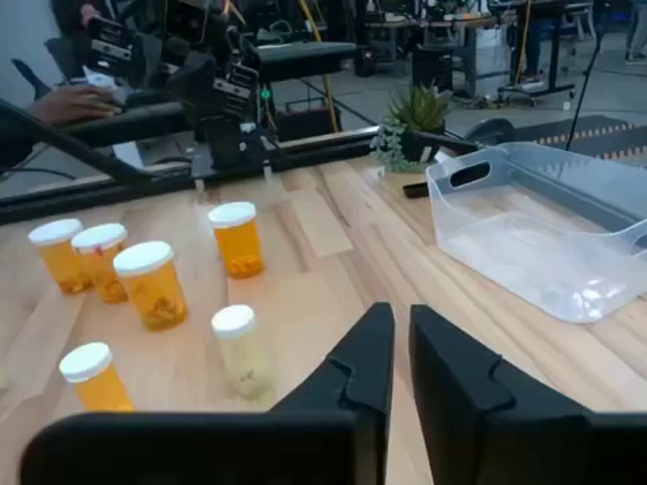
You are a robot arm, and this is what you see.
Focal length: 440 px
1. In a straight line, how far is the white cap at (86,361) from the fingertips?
23.6 centimetres
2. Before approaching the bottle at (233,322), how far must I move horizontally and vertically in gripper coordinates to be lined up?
left 9.4 centimetres, down 9.0 centimetres
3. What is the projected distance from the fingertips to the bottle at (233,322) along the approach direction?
14.9 centimetres
